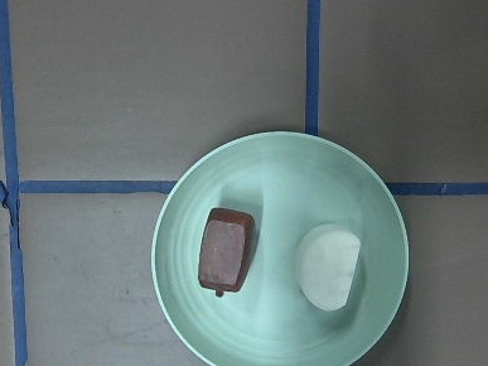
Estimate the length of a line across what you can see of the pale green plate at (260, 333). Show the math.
True size ≈ 19.7 cm
Edges: (153, 258), (407, 258)
Size in the image = 407 - 153 = 254 px
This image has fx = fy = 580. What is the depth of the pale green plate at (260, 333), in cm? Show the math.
Distance = focal length × true size / size in the image = 580 × 19.7 / 254 = 45.0 cm
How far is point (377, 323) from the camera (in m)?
0.462
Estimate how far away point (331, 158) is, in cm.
44.9
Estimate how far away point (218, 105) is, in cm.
46.1
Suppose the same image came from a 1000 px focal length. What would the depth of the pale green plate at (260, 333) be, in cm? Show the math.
Distance = focal length × true size / size in the image = 1000 × 19.7 / 254 = 77.6 cm
